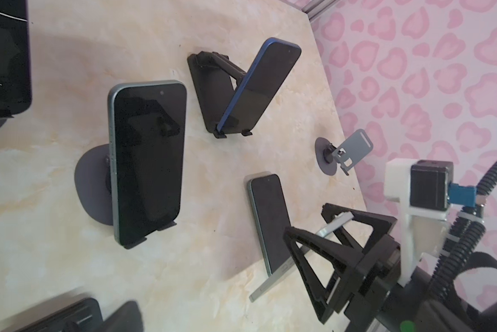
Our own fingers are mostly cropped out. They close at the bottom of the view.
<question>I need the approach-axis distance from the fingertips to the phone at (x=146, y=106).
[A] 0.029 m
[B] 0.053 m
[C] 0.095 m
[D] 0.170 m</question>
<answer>[D]</answer>
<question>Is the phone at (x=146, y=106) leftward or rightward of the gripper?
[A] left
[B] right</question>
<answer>[A]</answer>
